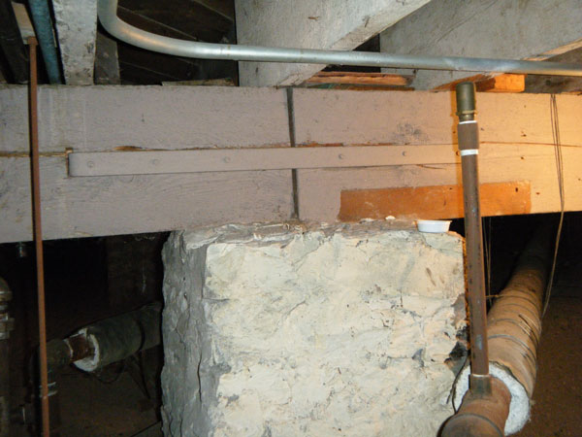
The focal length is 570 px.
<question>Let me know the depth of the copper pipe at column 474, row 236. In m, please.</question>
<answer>0.884</answer>
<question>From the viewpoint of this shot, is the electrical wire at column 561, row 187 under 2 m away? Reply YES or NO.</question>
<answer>YES</answer>
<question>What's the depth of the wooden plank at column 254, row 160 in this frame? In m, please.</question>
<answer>0.992</answer>
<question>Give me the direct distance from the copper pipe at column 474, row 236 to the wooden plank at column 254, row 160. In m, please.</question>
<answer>0.389</answer>
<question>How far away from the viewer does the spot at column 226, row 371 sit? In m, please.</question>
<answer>0.893</answer>
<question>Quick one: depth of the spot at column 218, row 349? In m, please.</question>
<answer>0.893</answer>
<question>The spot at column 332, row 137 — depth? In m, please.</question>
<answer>1.027</answer>
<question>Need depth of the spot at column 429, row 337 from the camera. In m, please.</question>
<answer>0.971</answer>
